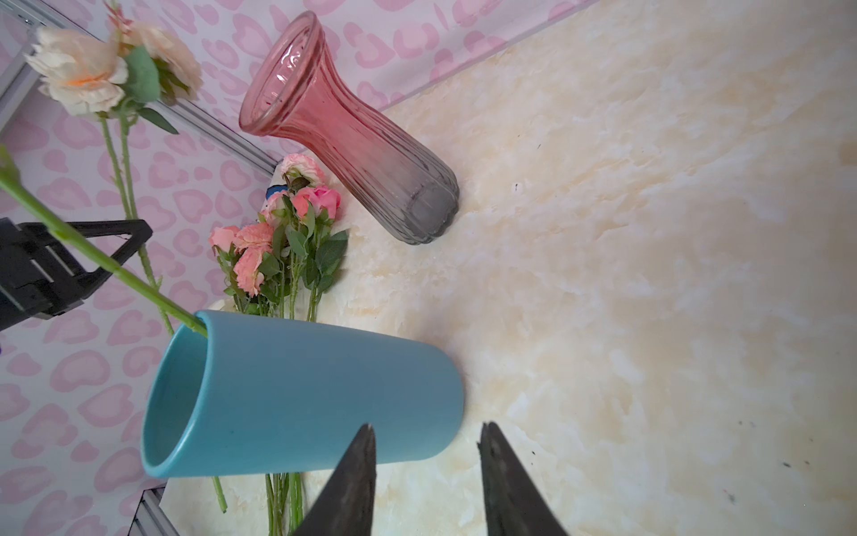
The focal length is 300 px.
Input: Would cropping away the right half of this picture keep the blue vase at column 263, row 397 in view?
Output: yes
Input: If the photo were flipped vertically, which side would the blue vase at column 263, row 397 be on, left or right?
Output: left
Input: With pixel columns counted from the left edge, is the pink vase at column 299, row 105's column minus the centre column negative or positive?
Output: negative
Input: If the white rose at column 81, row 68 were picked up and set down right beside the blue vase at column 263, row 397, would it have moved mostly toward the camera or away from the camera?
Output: toward the camera
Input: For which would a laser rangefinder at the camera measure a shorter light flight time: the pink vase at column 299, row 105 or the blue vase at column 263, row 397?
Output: the blue vase
